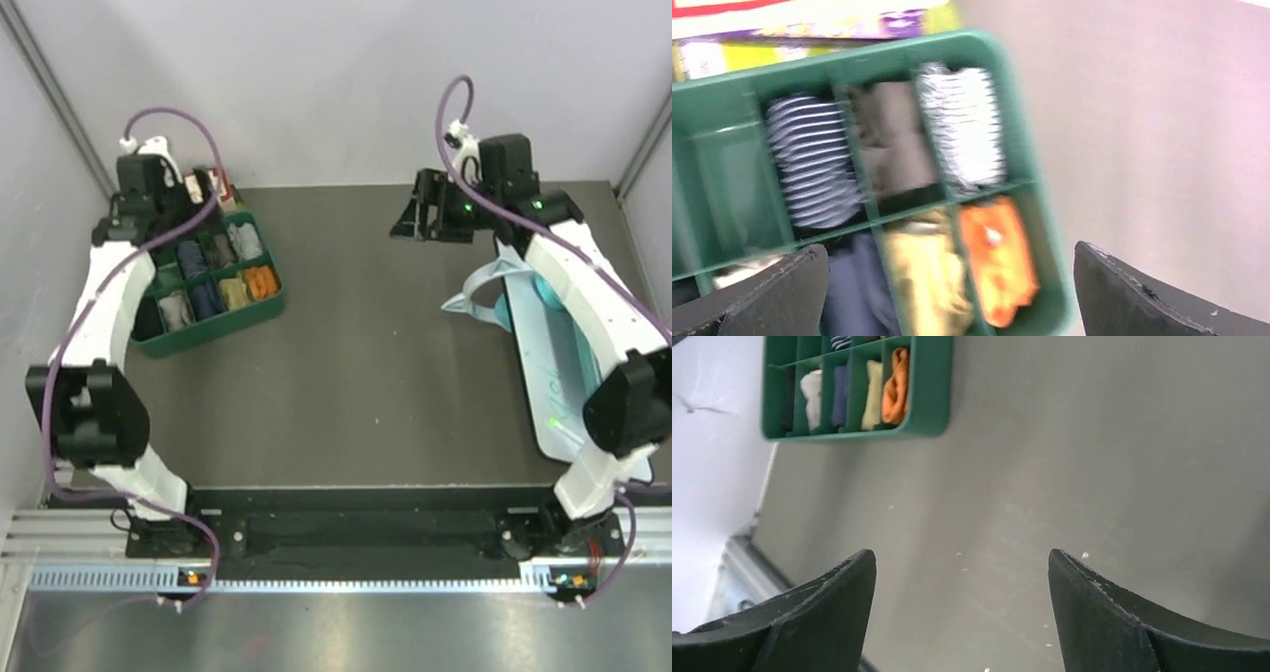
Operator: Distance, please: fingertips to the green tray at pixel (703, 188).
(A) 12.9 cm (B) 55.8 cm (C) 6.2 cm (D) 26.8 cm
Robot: D
